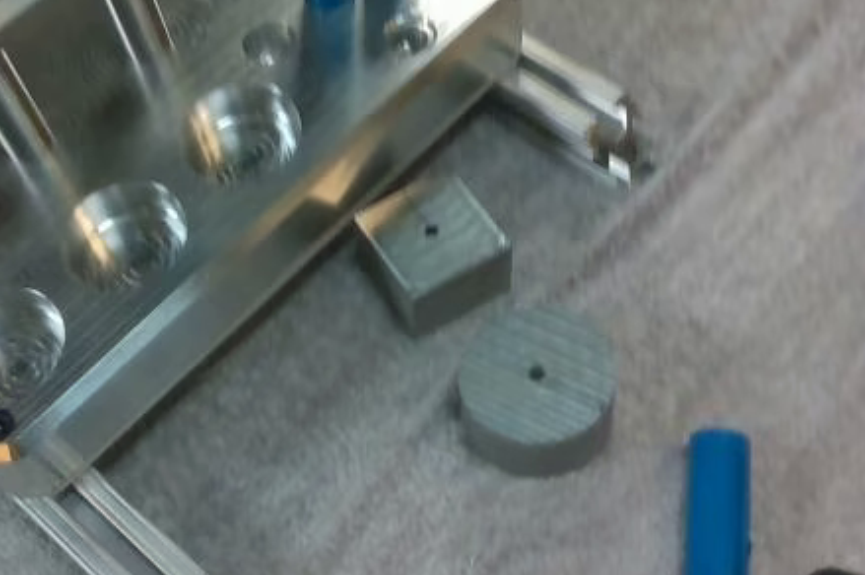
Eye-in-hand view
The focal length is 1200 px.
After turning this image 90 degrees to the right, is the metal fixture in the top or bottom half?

Top.

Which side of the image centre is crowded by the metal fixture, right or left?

Left.

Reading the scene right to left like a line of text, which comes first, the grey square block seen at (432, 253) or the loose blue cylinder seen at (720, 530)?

The loose blue cylinder.

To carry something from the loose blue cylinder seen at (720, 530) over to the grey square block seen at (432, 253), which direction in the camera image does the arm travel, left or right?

Left.

